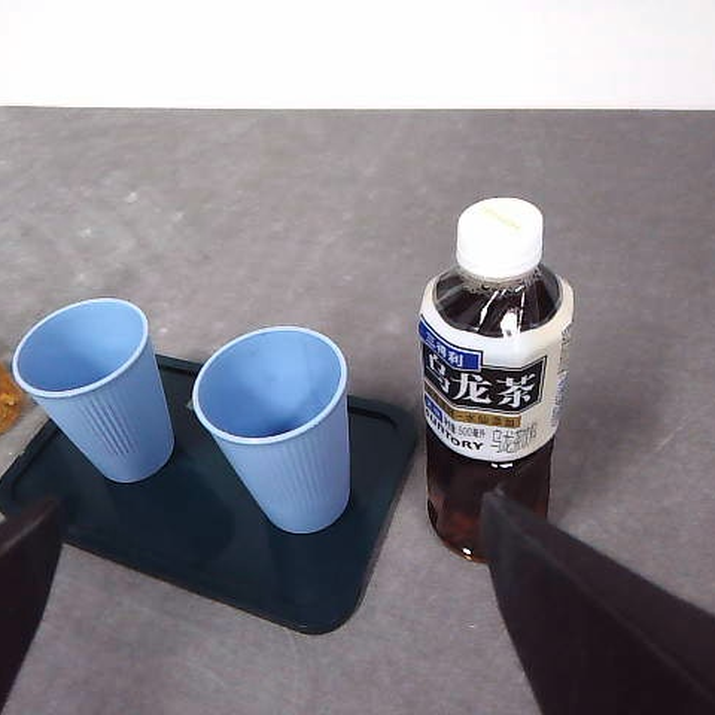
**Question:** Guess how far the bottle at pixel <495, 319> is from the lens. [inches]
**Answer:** roughly 10.2 inches

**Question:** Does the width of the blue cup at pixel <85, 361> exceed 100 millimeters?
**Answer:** no

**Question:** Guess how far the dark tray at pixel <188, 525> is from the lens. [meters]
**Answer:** roughly 0.423 meters

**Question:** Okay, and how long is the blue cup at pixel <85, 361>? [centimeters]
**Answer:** roughly 11.9 centimeters

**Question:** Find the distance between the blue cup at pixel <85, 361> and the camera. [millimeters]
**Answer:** roughly 444 millimeters

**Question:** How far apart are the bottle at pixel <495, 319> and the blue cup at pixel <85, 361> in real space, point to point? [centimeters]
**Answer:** roughly 28.0 centimeters

